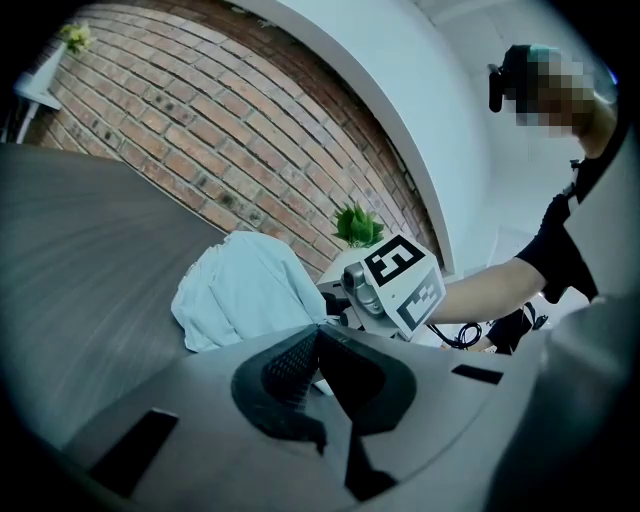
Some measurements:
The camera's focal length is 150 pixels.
Is a plant visible? (yes/no)
=> Yes.
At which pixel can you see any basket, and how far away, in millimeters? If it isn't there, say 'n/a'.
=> n/a
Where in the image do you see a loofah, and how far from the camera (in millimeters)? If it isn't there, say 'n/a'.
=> n/a
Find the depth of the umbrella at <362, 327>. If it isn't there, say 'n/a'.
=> n/a
